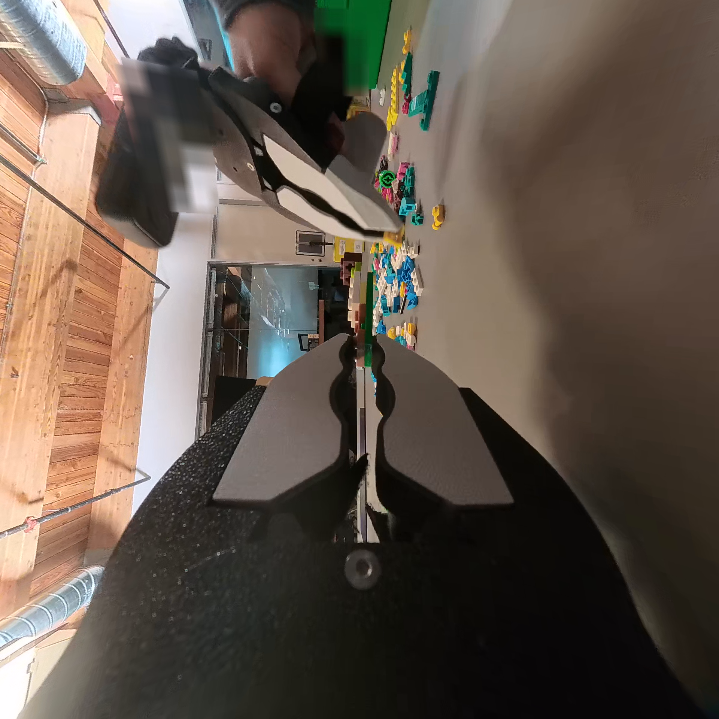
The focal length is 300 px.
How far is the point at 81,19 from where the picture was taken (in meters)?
3.030

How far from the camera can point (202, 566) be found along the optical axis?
1.96 inches

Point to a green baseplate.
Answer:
(350, 42)

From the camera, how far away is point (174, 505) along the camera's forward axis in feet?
0.204

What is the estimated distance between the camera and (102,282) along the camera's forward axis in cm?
355.5

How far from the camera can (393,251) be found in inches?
12.52

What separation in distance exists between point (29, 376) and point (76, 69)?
7.689 ft

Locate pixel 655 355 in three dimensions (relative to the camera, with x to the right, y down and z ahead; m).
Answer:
(0.065, -0.001, 0.066)

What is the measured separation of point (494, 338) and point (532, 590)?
0.100m

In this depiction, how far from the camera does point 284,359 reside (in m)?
4.079

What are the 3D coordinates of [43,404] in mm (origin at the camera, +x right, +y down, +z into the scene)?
(-2575, 364, 2456)

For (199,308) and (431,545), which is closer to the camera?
(431,545)

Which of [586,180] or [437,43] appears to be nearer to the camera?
[586,180]

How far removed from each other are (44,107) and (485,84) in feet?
15.161

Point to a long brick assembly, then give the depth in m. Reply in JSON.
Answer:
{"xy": [358, 299], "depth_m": 0.142}

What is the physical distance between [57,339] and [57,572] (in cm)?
234.5

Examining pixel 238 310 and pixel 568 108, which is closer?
pixel 568 108

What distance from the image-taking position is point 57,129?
2.832 m

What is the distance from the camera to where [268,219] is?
438.4 cm
